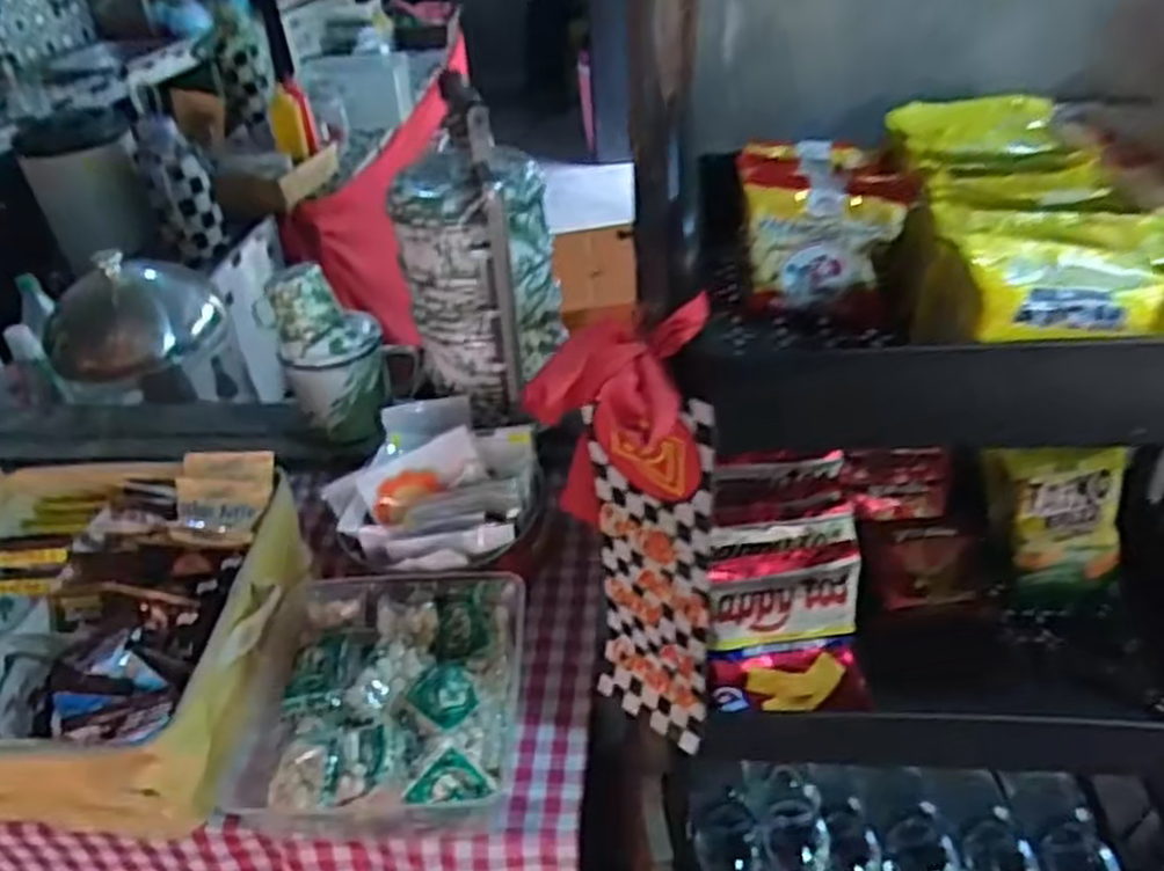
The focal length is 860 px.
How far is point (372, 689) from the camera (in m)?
0.62
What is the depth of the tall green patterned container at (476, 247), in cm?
80.6
